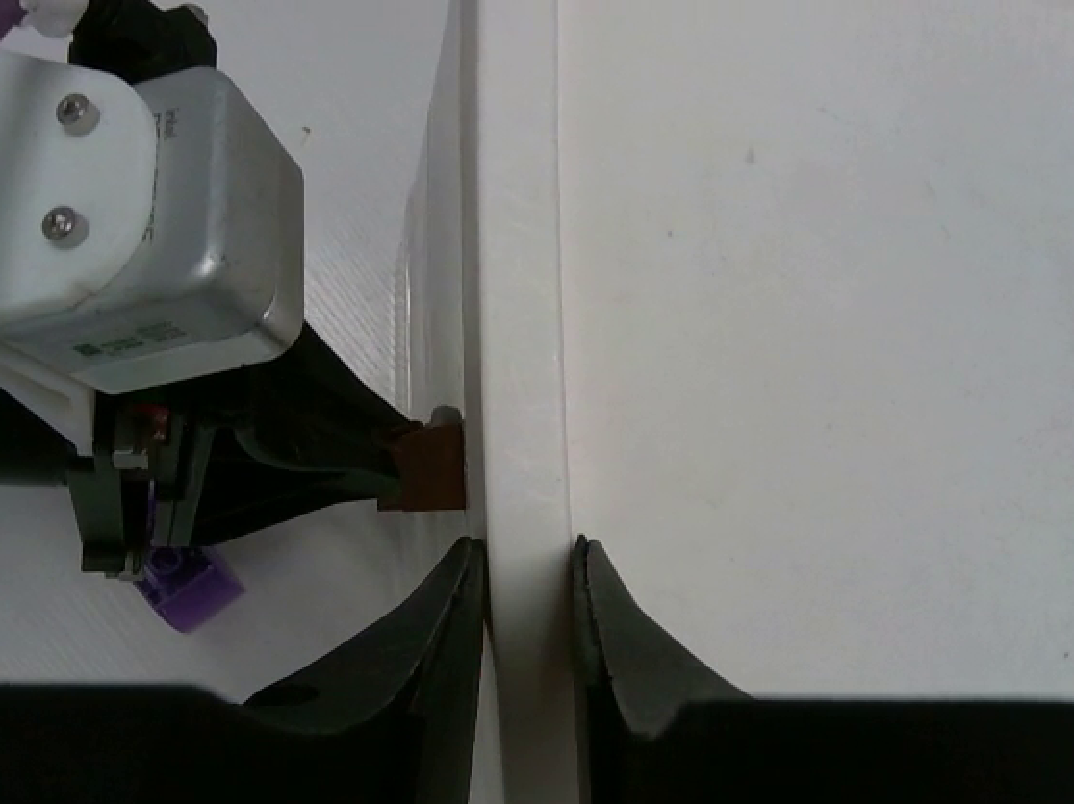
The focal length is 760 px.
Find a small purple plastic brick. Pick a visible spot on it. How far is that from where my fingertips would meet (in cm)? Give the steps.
Where the fingertips would meet: pixel (532, 557), depth ≈ 14.9 cm
Small purple plastic brick: pixel (189, 585), depth ≈ 32.7 cm
Forward = object depth - fingertip depth = 32.7 - 14.9 = 17.8 cm
Right of the fingertips ≈ -15.7 cm
Down from the fingertips ≈ 3.3 cm
Distance = sqrt(forward^2 + right^2 + down^2) = sqrt(17.8^2 + (-15.7)^2 + 3.3^2) = 24.0 cm
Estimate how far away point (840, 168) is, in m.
0.20
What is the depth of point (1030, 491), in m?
0.20
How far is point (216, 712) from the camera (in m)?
0.04
